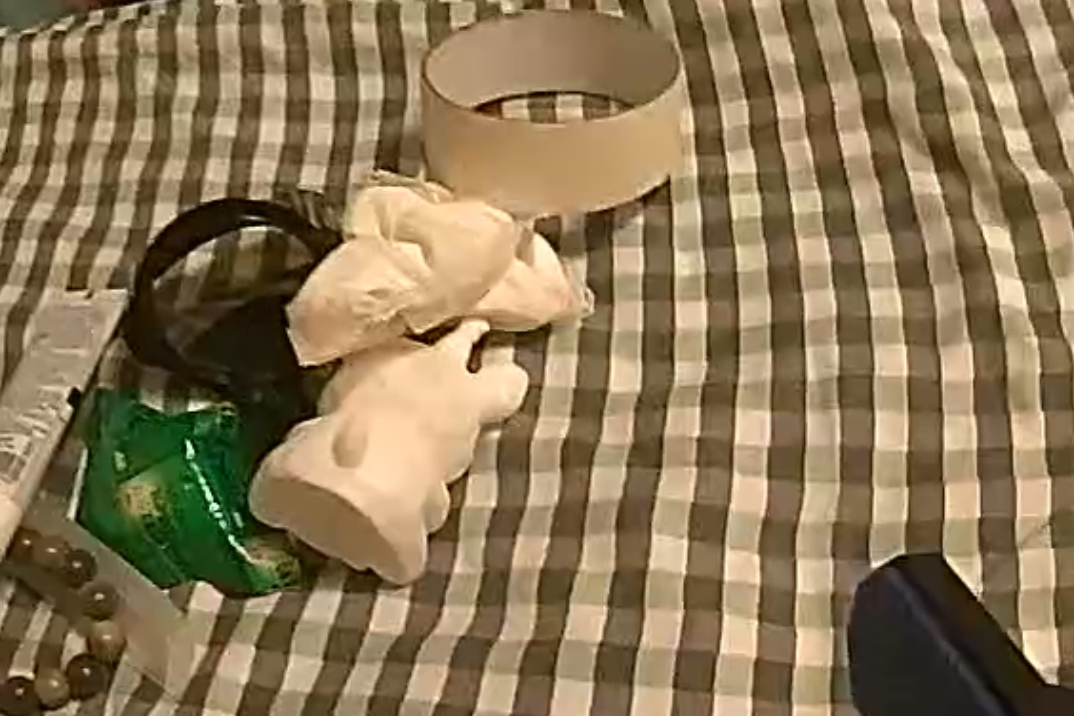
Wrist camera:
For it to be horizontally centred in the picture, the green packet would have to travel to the right.
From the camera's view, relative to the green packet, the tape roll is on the right.
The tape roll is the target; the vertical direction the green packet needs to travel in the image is up.
